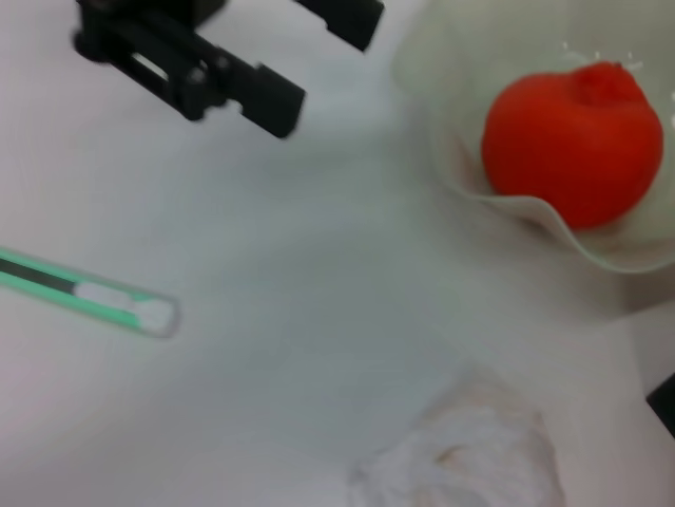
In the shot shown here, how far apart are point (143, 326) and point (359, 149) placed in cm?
15.0

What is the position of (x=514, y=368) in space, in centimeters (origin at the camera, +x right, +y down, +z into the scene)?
(7.6, 5.1, 28.8)

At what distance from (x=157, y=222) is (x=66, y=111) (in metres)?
0.102

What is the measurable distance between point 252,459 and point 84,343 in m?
0.097

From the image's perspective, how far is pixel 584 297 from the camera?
0.307 metres

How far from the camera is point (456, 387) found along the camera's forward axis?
0.284 meters

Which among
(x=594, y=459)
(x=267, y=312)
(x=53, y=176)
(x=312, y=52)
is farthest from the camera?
(x=312, y=52)

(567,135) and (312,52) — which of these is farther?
(312,52)

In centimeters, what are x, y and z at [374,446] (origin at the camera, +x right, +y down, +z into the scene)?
(1.3, 8.1, 27.0)

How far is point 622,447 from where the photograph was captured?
27.0 centimetres

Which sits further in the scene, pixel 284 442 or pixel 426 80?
pixel 426 80

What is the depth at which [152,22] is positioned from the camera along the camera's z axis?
212 mm

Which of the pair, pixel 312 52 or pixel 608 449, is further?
pixel 312 52

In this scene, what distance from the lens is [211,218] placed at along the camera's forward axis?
1.093 ft

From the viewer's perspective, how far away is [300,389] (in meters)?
0.284

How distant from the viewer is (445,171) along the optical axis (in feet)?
0.943

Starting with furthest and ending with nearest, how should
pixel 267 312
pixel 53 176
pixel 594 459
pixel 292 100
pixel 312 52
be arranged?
pixel 312 52 → pixel 53 176 → pixel 267 312 → pixel 594 459 → pixel 292 100

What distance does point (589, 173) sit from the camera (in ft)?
0.921

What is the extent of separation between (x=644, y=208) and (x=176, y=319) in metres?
0.242

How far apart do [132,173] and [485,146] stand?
188mm

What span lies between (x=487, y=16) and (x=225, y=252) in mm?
197

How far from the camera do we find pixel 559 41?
0.379 meters

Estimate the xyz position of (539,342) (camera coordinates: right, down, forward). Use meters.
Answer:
(0.090, 0.040, 0.295)
